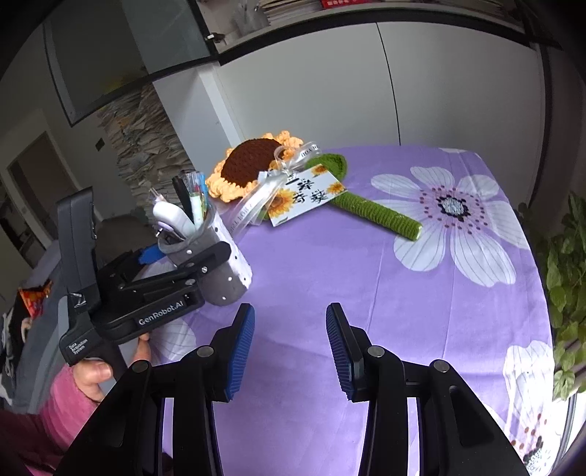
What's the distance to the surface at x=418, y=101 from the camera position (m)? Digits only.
0.447
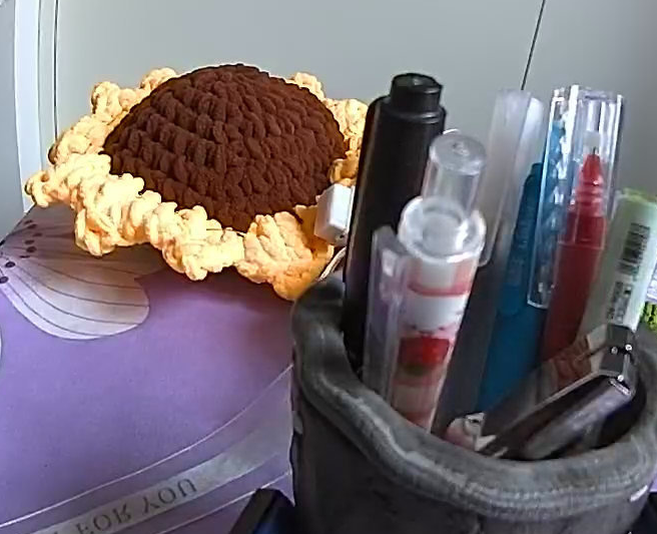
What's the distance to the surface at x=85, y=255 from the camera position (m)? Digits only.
0.312
